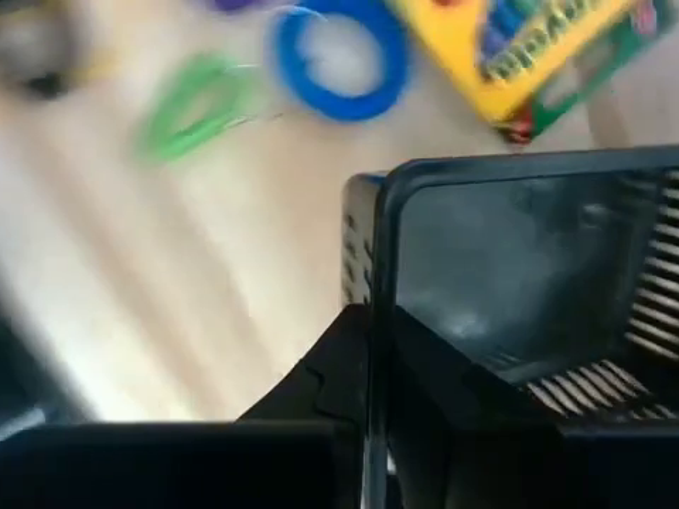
camera-to-pixel (418, 482) distance: 3 inches
pixel (324, 215) depth estimate: 9 inches
pixel (81, 389) depth estimate: 12 inches
measured depth of pixel (6, 306): 11 inches
pixel (567, 36) camera range: 7 inches
lens-to-pixel (454, 301) distance: 6 inches
